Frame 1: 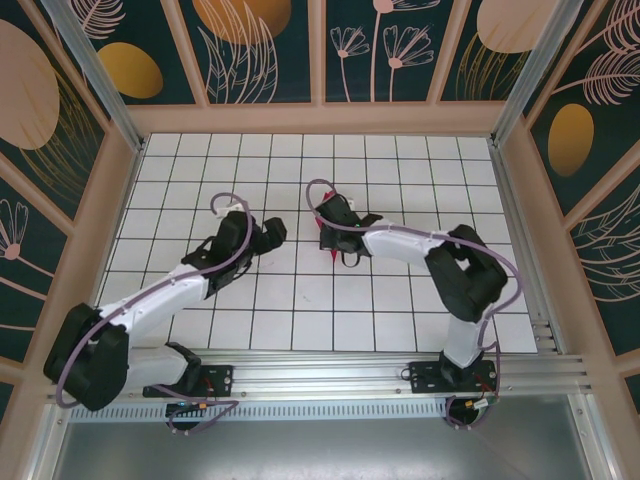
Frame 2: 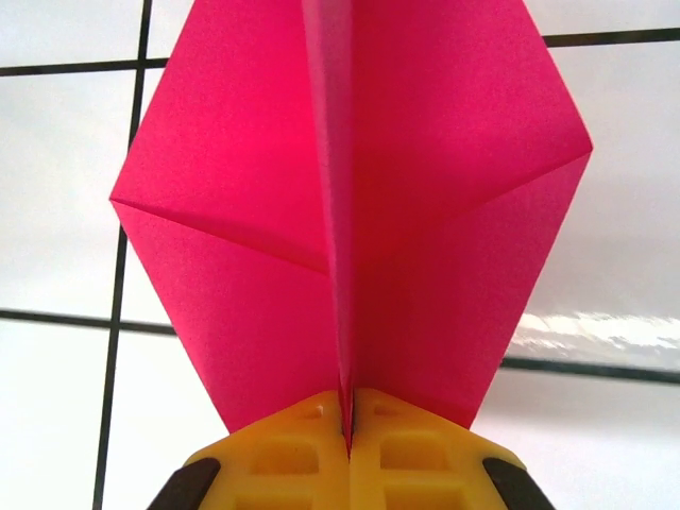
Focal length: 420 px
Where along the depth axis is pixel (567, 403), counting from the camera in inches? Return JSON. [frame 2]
{"value_in": 4.8}
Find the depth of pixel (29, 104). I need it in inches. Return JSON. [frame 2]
{"value_in": 6.7}
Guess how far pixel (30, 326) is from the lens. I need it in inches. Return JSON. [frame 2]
{"value_in": 6.4}
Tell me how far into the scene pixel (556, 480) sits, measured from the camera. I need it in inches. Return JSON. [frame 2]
{"value_in": 4.7}
